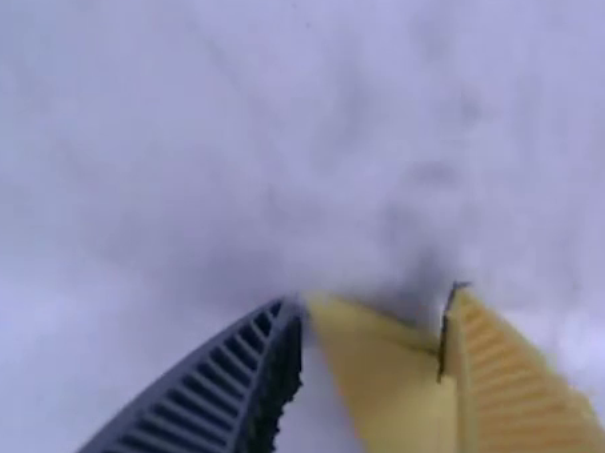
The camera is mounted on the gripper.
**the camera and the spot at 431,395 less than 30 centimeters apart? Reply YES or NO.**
YES

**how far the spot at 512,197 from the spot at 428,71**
Looks like 3.0 centimeters.

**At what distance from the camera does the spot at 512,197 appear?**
Roughly 11.4 centimeters.

